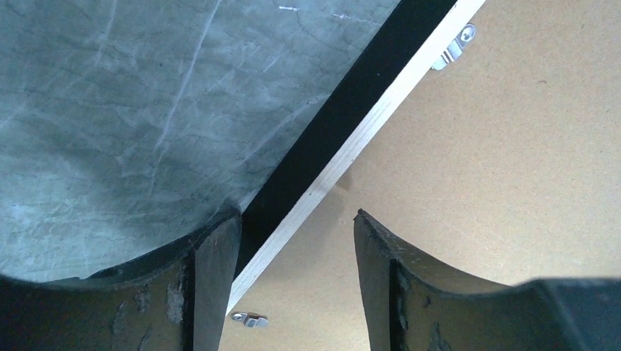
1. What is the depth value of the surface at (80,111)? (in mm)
84 mm
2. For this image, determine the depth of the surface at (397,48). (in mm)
123 mm
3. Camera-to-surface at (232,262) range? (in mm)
132 mm
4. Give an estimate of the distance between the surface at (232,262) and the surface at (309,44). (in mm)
90 mm
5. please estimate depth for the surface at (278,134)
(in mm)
133 mm
